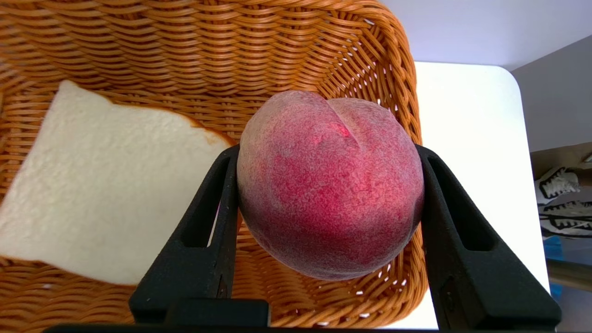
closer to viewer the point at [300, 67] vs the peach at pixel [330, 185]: The peach at pixel [330, 185].
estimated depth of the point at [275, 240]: 9.4 centimetres.
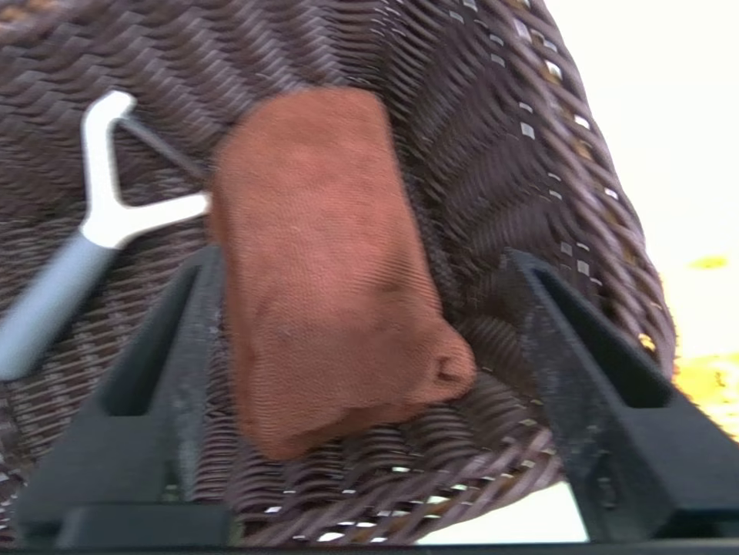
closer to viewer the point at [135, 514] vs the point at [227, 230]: The point at [135, 514].
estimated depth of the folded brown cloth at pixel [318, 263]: 16.7 centimetres.
